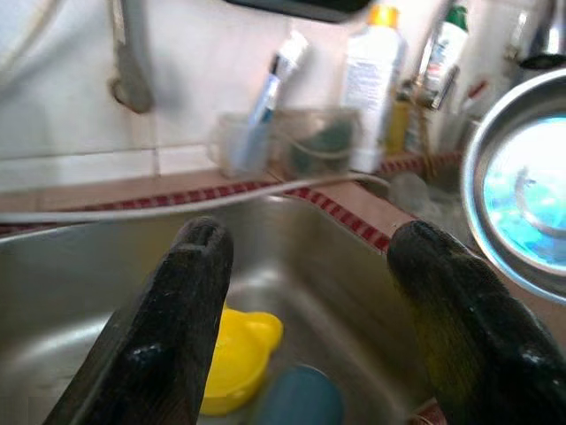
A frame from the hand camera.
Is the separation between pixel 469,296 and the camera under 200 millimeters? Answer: yep
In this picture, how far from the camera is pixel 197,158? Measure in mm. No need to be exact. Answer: 487 millimeters
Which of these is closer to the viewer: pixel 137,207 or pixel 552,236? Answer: pixel 552,236
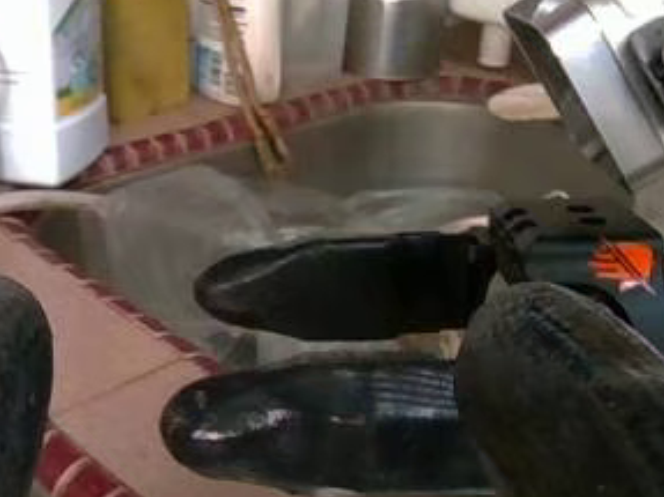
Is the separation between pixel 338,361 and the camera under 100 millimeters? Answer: nope
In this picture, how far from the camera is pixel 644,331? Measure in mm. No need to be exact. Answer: 203 millimeters
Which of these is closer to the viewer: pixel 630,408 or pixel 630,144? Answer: pixel 630,408
